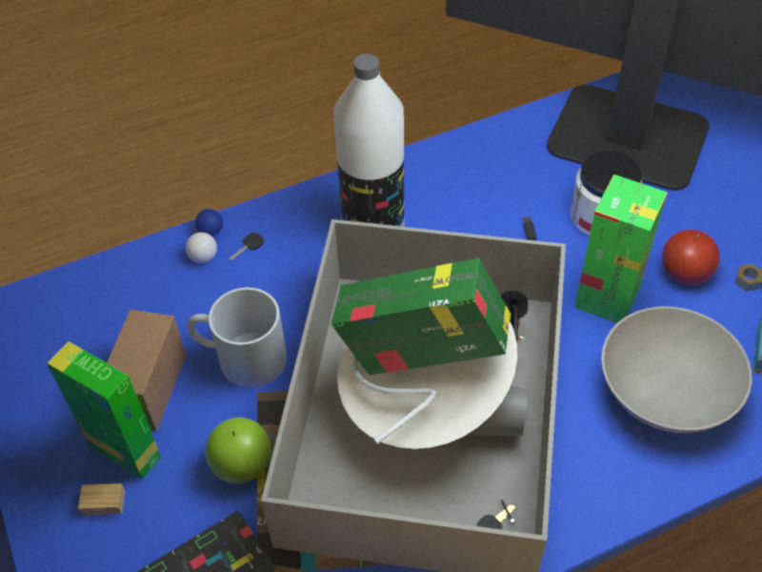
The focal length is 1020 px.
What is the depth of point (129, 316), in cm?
126.8
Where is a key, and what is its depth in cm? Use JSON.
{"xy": [250, 244], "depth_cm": 144.7}
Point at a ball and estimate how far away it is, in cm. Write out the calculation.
Pixel: (201, 248)
Endpoints: (186, 247), (216, 247)
Apparent size = 216 - 186 = 30 px
Actual size ≈ 4.1 cm
Depth = focal length * actual size / apparent size = 1020 * 4.1 / 30 = 139.4 cm
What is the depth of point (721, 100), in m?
1.613
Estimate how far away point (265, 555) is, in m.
1.151
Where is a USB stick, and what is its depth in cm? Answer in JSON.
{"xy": [529, 229], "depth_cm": 144.5}
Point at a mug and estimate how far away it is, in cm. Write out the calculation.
Pixel: (245, 325)
Endpoints: (219, 298), (274, 378)
Apparent size = sqrt((274 - 219)^2 + (378 - 298)^2) = 97 px
Actual size ≈ 12.4 cm
Depth = focal length * actual size / apparent size = 1020 * 12.4 / 97 = 130.4 cm
